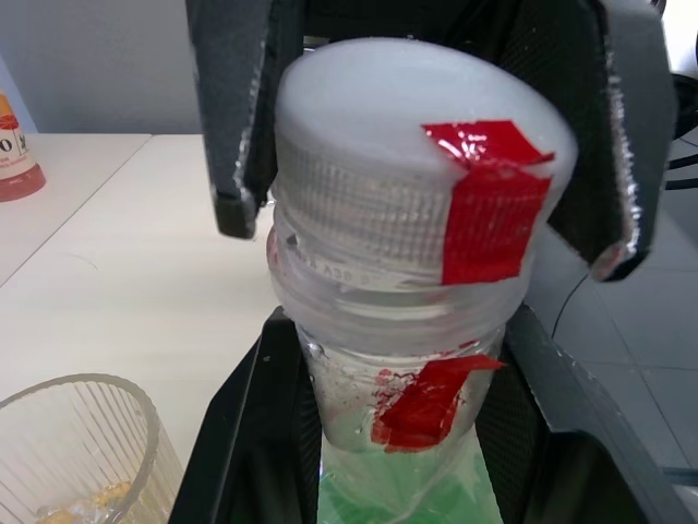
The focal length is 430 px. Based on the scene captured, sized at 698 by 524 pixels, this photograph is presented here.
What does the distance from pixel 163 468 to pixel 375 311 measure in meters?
0.121

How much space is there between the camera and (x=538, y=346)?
64 millimetres

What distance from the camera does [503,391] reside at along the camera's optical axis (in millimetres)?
64

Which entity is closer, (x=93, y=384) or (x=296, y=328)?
(x=296, y=328)

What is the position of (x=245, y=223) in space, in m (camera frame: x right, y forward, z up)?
(-0.012, 0.050, 0.005)

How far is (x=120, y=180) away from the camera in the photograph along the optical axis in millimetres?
488

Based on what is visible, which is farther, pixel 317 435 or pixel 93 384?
pixel 93 384

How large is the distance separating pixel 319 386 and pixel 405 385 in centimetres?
1.4

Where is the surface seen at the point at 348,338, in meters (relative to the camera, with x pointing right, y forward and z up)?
(0.000, 0.056, -0.010)

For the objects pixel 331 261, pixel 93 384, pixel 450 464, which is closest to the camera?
pixel 331 261

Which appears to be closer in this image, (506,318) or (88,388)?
(506,318)

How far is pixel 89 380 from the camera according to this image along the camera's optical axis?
156mm

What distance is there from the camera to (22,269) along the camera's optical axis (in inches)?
14.11

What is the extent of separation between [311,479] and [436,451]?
0.020 m

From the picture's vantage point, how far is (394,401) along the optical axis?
6.1 centimetres

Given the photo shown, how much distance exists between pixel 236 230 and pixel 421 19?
63 mm

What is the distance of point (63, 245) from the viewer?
1.267 ft

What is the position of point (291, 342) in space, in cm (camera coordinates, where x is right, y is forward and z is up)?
(-0.9, 6.6, -1.2)

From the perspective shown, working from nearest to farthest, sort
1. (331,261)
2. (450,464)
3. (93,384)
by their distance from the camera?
1. (331,261)
2. (450,464)
3. (93,384)

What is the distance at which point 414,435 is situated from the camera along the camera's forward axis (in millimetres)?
64

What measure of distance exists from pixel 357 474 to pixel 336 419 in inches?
0.61

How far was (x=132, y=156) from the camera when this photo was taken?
0.542 metres

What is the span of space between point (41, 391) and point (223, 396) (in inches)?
5.04
